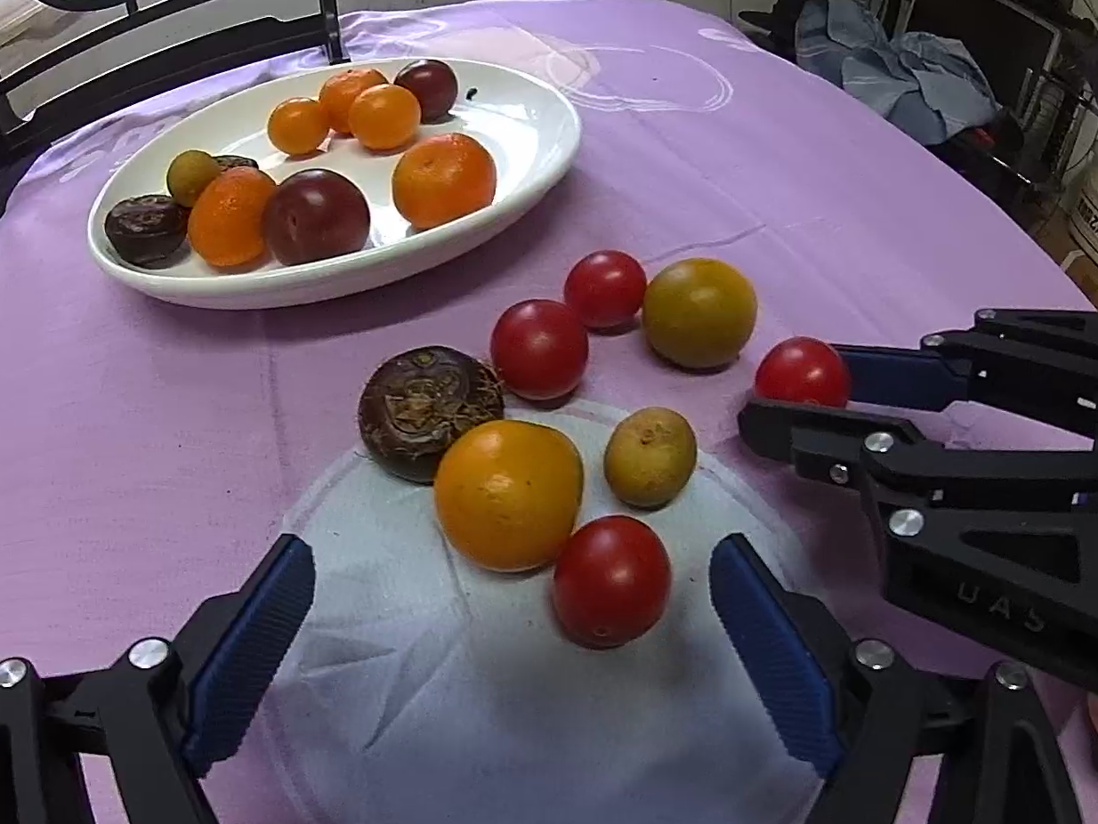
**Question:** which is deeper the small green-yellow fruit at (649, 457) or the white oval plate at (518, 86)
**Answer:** the white oval plate

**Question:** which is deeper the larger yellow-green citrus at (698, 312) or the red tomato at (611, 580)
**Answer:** the larger yellow-green citrus

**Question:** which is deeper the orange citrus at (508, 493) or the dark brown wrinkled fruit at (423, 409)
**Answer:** the dark brown wrinkled fruit

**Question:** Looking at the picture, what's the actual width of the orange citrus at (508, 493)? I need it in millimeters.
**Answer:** My estimate is 36 millimeters.

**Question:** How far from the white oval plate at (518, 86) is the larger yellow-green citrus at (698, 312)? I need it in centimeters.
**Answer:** 20.7 centimeters

